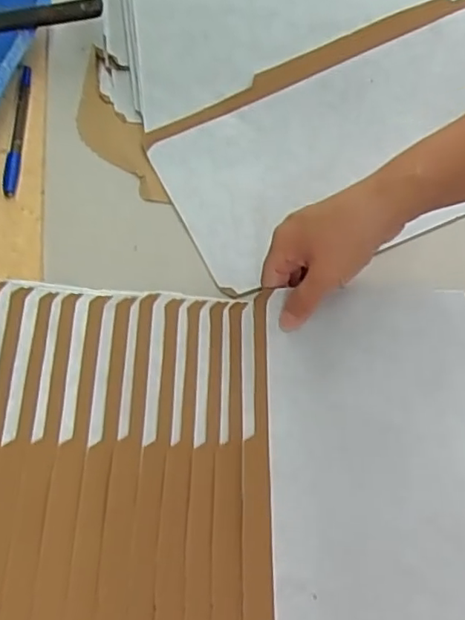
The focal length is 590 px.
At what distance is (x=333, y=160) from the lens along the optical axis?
1.728 ft

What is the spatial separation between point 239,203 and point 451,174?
194 mm

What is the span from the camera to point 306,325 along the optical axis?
43.7 cm

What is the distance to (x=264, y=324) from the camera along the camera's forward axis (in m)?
0.44

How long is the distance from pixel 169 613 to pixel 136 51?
1.482 ft

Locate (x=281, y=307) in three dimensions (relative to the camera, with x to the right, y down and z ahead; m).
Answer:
(0.036, -0.001, 0.434)

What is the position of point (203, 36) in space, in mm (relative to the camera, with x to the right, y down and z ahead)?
(-25, -236, 534)

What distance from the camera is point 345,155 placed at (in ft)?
1.73

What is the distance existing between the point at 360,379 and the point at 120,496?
0.618ft

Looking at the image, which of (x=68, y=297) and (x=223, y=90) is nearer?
(x=68, y=297)

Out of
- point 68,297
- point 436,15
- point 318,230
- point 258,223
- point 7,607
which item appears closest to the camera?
point 7,607

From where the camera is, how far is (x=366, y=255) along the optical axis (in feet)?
1.28

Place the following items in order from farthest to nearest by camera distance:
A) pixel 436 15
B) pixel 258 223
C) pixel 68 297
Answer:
pixel 436 15 → pixel 258 223 → pixel 68 297

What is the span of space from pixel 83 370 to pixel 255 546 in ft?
0.55

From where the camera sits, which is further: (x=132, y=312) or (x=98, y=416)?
(x=132, y=312)

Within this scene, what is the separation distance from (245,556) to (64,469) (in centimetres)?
12.7

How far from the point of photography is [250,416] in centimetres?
40.4

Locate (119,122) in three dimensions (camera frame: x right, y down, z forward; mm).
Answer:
(-100, -165, 539)

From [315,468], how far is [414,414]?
86 millimetres

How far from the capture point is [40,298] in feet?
1.41

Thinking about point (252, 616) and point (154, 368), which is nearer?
point (252, 616)

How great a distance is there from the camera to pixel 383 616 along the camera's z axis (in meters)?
0.34

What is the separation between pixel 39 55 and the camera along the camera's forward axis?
0.56 metres
